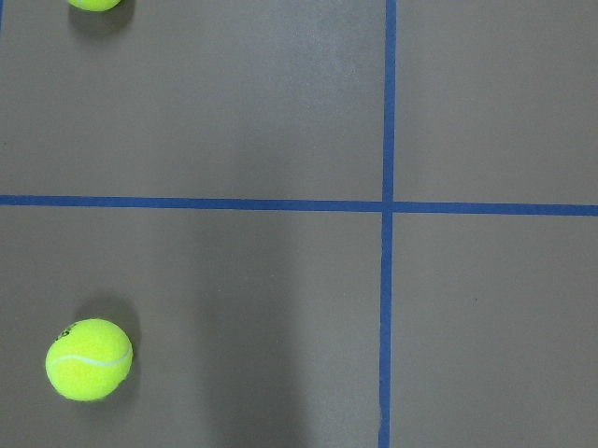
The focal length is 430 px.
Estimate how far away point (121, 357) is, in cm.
36.8
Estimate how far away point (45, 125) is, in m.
0.431
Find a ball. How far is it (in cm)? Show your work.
Position in the image: (90, 357)
Edge pixels: (60, 334), (117, 385)
Span in pixels = √((117 − 60)² + (385 − 334)²) = 76 px
Actual span ≈ 6.4 cm
Distance = focal length × actual span / span in pixels = 430 × 6.4 / 76 = 36.2 cm
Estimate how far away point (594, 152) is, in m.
0.399
